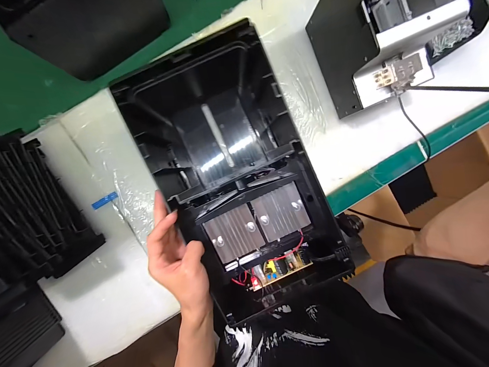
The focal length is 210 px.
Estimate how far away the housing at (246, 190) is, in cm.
33.0
